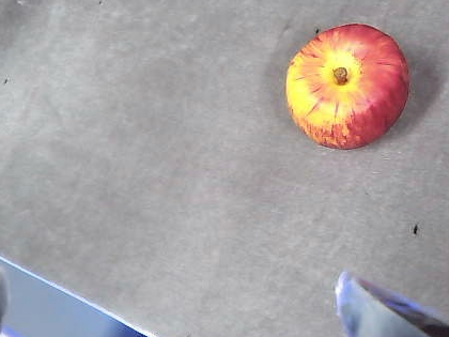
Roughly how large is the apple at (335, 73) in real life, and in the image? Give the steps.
True span ≈ 7.1 cm
Edges: (306, 44), (390, 128)
Span in pixels = √((390 − 306)² + (128 − 44)²) = 119 px
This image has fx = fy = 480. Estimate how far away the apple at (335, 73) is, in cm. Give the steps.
Depth = focal length × true span / span in pixels = 480 × 7.1 / 119 = 28.6 cm
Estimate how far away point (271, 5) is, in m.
0.390
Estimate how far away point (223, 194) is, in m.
0.353
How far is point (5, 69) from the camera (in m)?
0.490
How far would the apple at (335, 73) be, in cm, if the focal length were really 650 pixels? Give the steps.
Depth = focal length × true span / span in pixels = 650 × 7.1 / 119 = 38.8 cm
